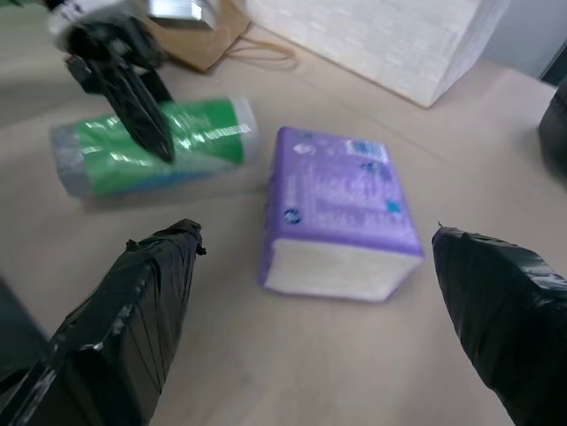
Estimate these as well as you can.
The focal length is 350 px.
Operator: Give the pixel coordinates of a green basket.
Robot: not found
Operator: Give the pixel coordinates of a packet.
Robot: (341, 209)
